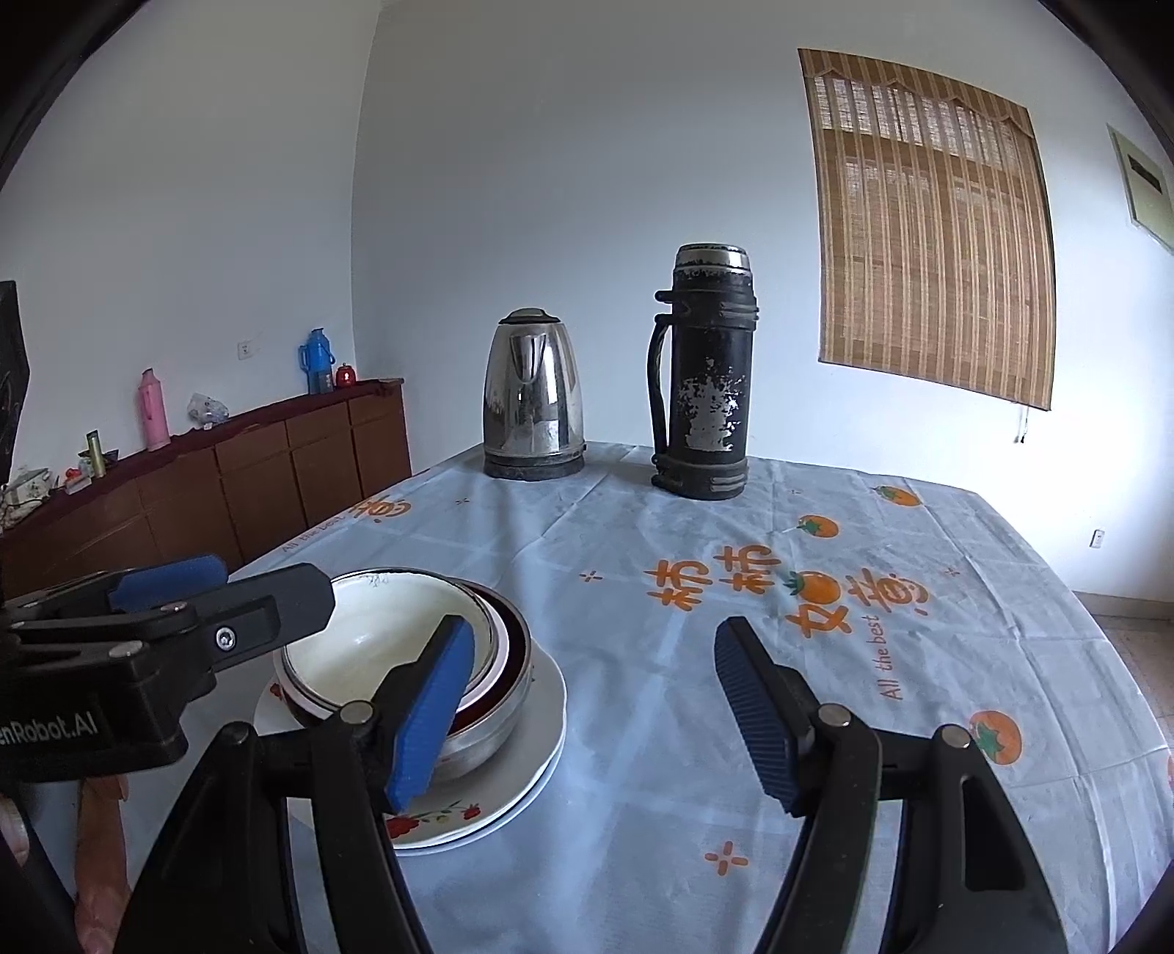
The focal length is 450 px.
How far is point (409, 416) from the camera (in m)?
2.446
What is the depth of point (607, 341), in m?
1.859
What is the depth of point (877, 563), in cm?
40.8
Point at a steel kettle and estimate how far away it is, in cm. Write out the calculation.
Pixel: (532, 415)
Edge pixels: (484, 396), (580, 392)
Apparent span = √((580 - 484)² + (396 - 392)²) = 96 px
Actual span ≈ 14.5 cm
Depth = focal length · actual span / apparent span = 450 · 14.5 / 96 = 68.0 cm
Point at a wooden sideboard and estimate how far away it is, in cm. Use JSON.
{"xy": [230, 492], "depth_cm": 146.7}
